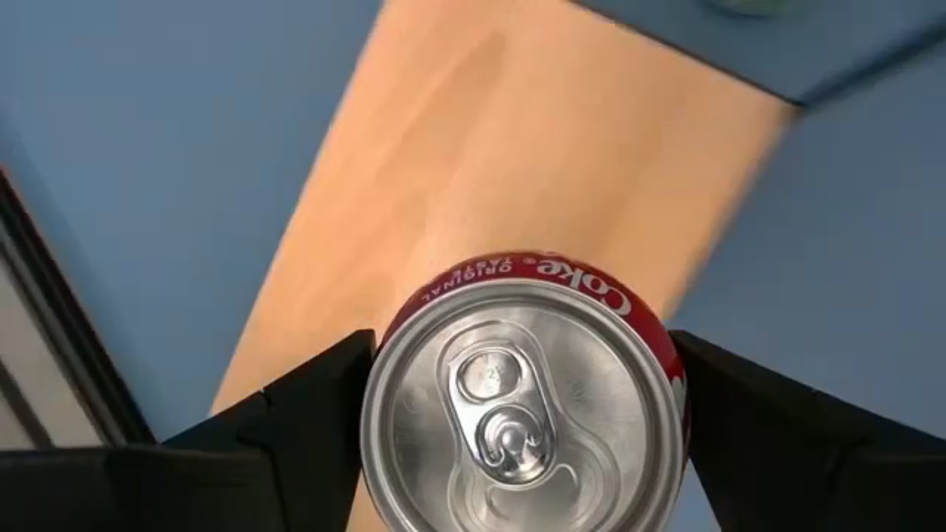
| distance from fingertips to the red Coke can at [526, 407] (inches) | 0.8 |
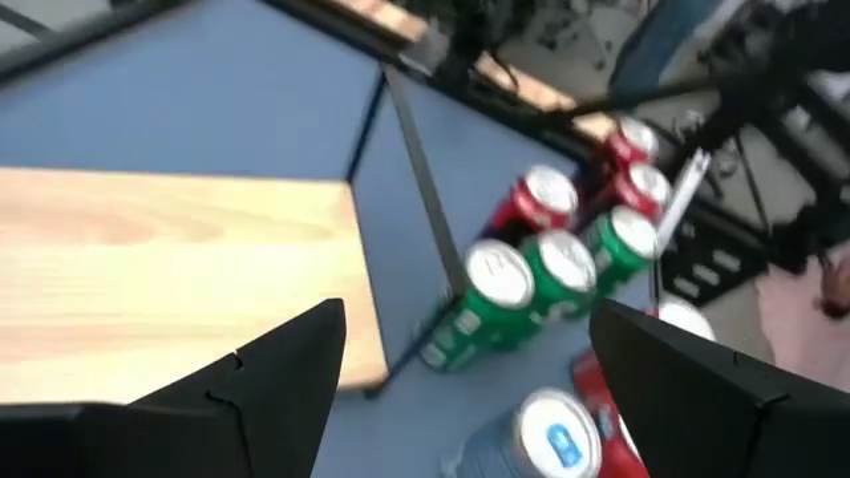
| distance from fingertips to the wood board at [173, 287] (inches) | 11.2 |
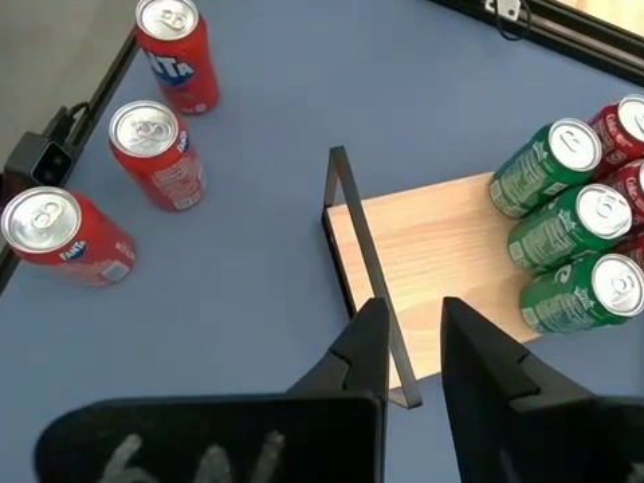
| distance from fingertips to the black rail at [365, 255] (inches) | 8.3 |
